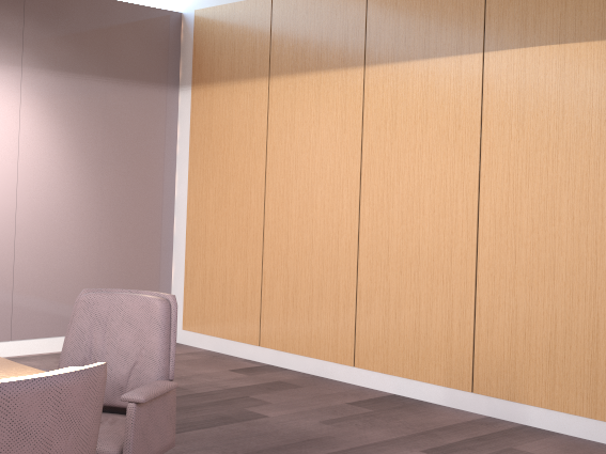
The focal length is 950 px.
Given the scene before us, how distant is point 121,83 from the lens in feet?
27.3

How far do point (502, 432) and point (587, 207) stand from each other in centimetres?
145

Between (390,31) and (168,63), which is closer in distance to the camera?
(390,31)

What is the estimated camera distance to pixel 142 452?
146 inches

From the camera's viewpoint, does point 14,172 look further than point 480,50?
Yes

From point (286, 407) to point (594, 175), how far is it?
2461 mm

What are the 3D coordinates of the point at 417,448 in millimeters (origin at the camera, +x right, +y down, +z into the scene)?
(643, 1239, 5377)

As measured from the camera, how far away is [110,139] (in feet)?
27.2

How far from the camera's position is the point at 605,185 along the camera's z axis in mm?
5581

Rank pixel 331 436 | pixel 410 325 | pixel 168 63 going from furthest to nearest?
pixel 168 63 → pixel 410 325 → pixel 331 436

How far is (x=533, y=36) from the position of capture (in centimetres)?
593

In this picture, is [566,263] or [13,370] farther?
[566,263]

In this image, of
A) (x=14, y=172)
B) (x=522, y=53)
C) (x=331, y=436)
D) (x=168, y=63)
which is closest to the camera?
(x=331, y=436)

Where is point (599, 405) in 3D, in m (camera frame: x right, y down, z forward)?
(1.75, 1.05, 5.62)

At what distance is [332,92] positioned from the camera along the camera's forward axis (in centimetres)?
726

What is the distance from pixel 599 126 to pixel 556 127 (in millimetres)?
292

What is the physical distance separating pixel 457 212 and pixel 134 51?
3.56 m

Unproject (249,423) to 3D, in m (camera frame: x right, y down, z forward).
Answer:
(-0.32, 1.19, 5.82)

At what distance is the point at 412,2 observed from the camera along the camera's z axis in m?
6.67

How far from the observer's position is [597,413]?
5630 mm

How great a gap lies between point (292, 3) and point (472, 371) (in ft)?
10.8

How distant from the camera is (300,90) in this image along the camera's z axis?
7.53 m

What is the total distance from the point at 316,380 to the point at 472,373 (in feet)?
4.48
